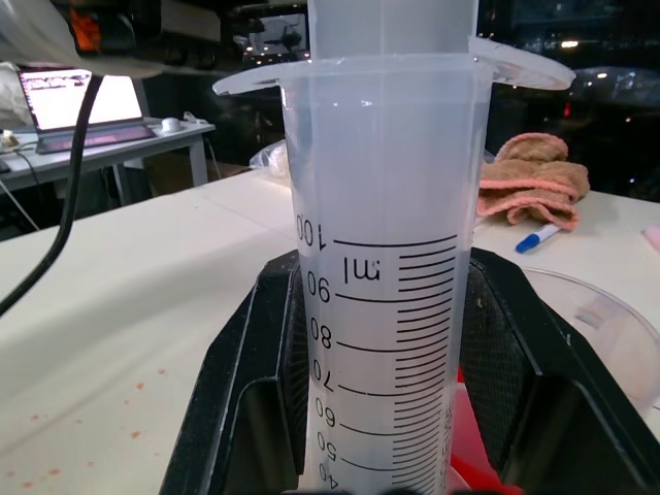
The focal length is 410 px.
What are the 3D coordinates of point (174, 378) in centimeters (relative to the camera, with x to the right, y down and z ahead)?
(-10.9, 9.7, 30.0)

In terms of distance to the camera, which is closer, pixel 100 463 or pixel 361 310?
pixel 361 310

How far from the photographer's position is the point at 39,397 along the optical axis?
0.289 m

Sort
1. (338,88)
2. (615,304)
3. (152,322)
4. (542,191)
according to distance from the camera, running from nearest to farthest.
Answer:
1. (338,88)
2. (615,304)
3. (152,322)
4. (542,191)

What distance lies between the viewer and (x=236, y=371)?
0.199 ft

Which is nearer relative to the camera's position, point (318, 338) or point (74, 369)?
point (318, 338)

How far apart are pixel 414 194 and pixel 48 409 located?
0.317 metres

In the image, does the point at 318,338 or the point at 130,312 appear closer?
the point at 318,338

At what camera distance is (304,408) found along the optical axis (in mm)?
76

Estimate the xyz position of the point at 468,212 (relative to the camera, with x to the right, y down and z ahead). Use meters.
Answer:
(0.025, -0.006, 0.071)

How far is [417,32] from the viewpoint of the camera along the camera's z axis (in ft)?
0.206

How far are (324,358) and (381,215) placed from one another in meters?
0.031

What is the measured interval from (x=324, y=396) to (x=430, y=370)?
0.022m

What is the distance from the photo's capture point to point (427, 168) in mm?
63

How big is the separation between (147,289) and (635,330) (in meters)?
0.390

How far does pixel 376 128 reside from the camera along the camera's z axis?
0.202 ft

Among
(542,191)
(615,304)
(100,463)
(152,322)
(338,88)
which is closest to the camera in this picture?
(338,88)

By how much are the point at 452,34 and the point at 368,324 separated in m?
0.049

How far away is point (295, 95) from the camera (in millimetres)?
67

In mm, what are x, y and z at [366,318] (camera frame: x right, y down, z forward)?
(8, 12, 70)

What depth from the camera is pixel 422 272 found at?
2.67 inches

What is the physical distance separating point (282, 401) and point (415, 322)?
0.026 m

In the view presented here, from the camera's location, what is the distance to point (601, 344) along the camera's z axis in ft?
0.597
